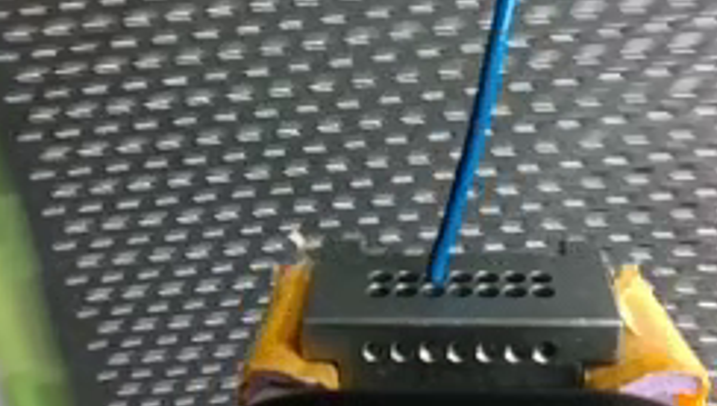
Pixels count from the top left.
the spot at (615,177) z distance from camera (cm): 39.7
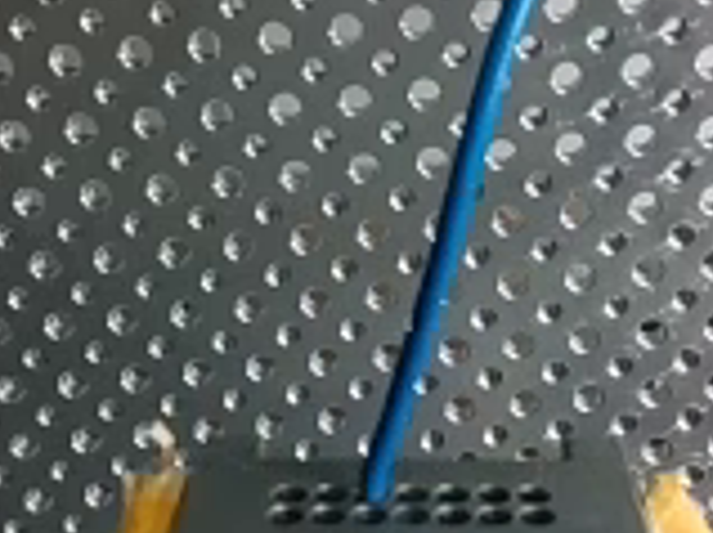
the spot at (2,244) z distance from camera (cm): 40.8
